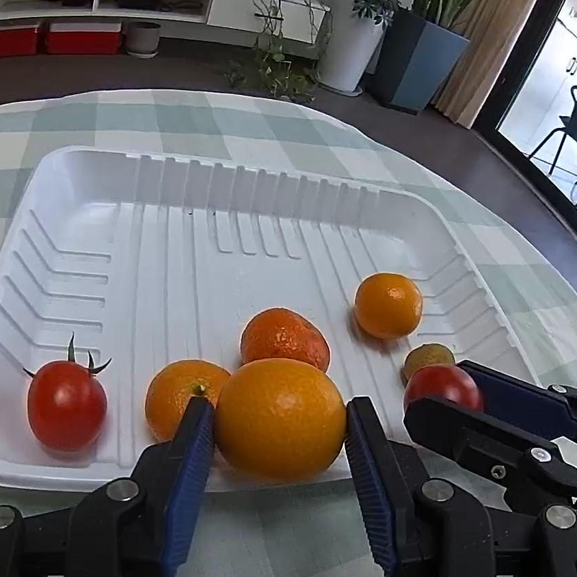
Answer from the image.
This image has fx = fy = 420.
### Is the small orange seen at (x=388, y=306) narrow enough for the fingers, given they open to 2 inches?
yes

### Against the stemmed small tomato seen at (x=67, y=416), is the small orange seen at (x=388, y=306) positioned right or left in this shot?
right

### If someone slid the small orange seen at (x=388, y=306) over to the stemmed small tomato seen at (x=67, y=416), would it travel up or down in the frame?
down

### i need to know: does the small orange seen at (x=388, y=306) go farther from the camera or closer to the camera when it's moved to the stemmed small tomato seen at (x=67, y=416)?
closer

